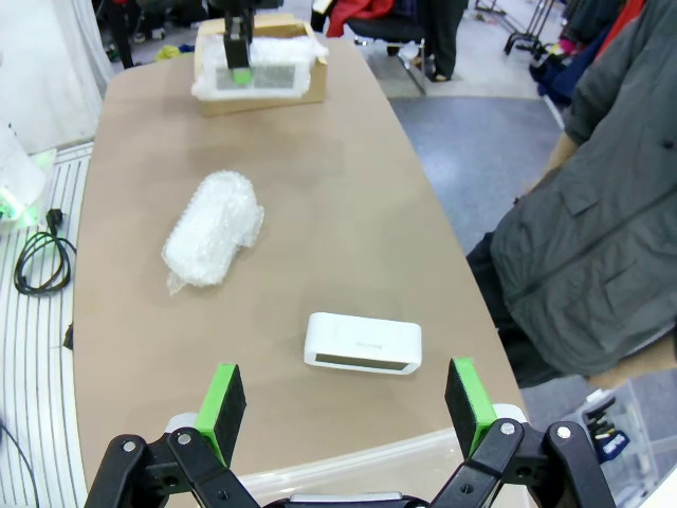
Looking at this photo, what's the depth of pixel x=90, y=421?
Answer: 40.1 cm
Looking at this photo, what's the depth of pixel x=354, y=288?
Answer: 53.5 cm
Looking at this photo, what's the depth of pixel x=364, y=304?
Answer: 52.5 cm
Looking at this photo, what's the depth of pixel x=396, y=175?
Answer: 64.4 cm
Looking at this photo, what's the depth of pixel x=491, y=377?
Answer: 48.9 cm
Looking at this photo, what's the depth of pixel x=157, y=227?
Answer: 55.1 cm
